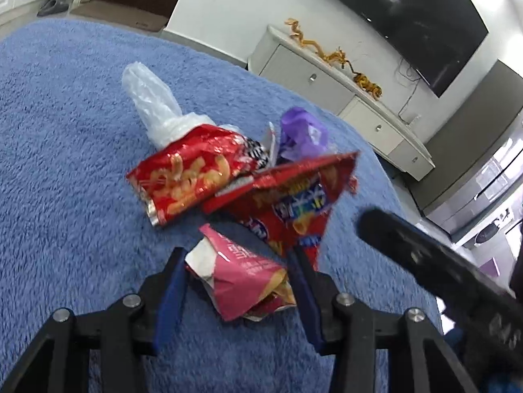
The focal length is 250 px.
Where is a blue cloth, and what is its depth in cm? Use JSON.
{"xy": [32, 220], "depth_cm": 9.4}
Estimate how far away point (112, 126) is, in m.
0.16
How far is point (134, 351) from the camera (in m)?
0.05
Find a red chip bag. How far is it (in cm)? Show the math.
Location: (196, 165)
Endpoints: (141, 198), (246, 137)
Apparent span = sqrt((246 - 141)^2 + (198 - 137)^2) = 121 px
Real span: about 6.8 cm
Depth = focal length * real span / apparent span = 250 * 6.8 / 121 = 14.0 cm
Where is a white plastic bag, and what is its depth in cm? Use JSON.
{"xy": [160, 112], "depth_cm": 14.4}
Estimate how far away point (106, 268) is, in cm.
10.3
